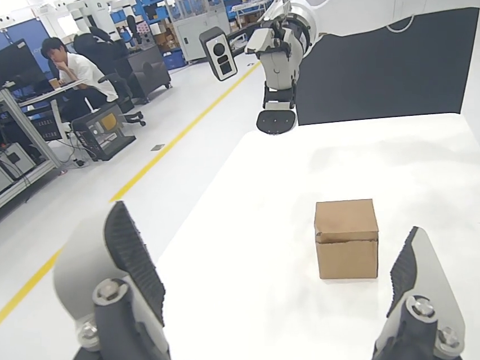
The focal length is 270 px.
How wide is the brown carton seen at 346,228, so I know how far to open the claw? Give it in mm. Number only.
77
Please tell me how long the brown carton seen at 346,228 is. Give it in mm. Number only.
112
